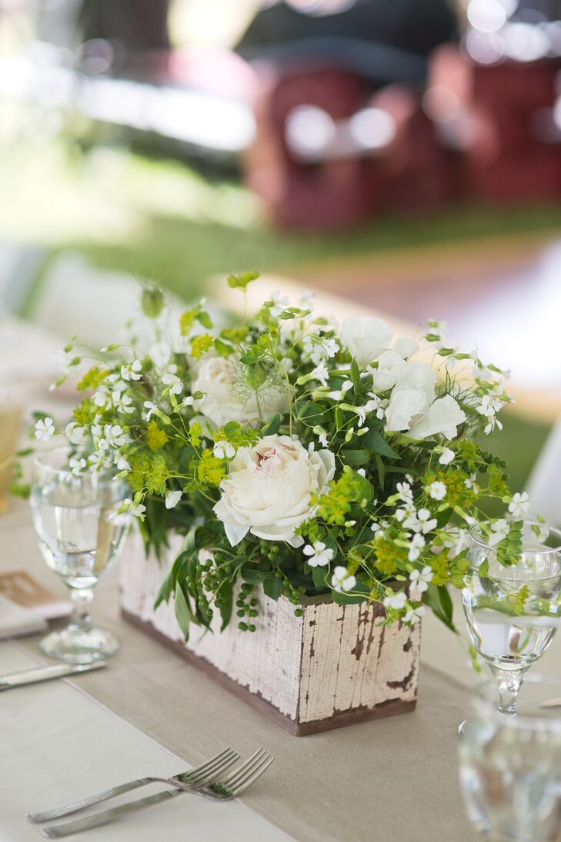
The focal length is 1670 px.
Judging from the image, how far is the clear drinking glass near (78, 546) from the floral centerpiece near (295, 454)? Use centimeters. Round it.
23 centimeters
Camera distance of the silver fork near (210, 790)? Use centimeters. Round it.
119 centimeters
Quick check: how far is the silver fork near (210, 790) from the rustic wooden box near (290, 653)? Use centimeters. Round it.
12 centimeters
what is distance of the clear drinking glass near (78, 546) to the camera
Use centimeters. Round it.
133 centimeters
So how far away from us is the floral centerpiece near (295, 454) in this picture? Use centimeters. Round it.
120 centimeters
